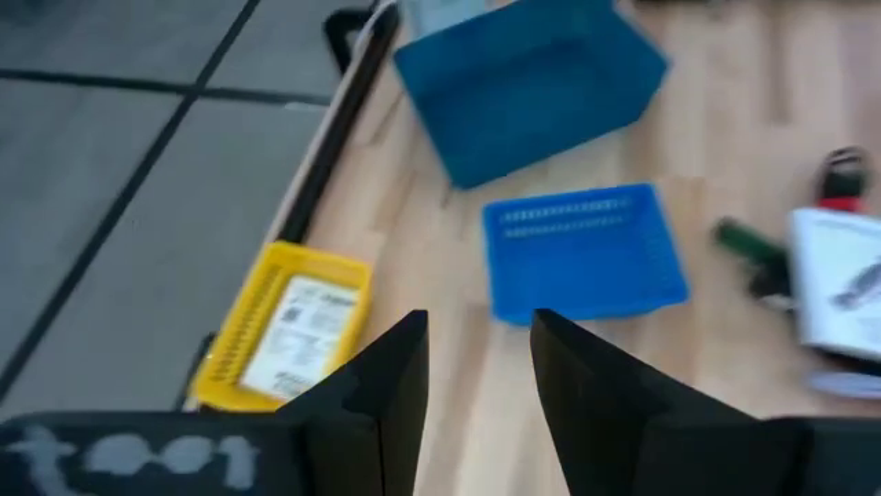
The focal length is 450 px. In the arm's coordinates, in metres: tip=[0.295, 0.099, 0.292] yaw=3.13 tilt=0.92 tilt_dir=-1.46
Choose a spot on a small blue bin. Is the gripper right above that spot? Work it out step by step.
Small blue bin: at (585, 255)
Where the gripper would land: (512, 470)
Gap right in the image ≈ 0.086 m
Gap up in the image ≈ 0.187 m
Image right, in the arm's axes = (cos(yaw), sin(yaw)) = (cos(3.13), sin(3.13)) = (-1.000, 0.012)
Image up, in the arm's axes = (-sin(yaw), cos(yaw)) = (-0.012, -1.000)
Move = gap right * image right + gap up * image up = 0.086 * (-1.000, 0.012) + 0.187 * (-0.012, -1.000) = (-0.088, -0.186) m
Target = tip + move = (0.295, 0.099) + (-0.088, -0.186) = (0.207, -0.087) m
Length of the move = sqrt((-0.088)^2 + (-0.186)^2) = 0.206 m
Lined up (within 0.02 m)? 0.206 >= 0.02, so no
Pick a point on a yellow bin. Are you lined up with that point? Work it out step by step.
Yellow bin: at (282, 324)
Where the gripper would land: (512, 470)
Gap right in the image ≈ -0.199 m
Gap up in the image ≈ 0.120 m
Image right, in the arm's axes = (cos(yaw), sin(yaw)) = (cos(3.13), sin(3.13)) = (-1.000, 0.012)
Image up, in the arm's axes = (-sin(yaw), cos(yaw)) = (-0.012, -1.000)
Move = gap right * image right + gap up * image up = -0.199 * (-1.000, 0.012) + 0.120 * (-0.012, -1.000) = (0.198, -0.122) m
Target = tip + move = (0.295, 0.099) + (0.198, -0.122) = (0.493, -0.023) m
Length of the move = sqrt(0.198^2 + (-0.122)^2) = 0.233 m
Lined up (within 0.02 m)? 0.233 >= 0.02, so no
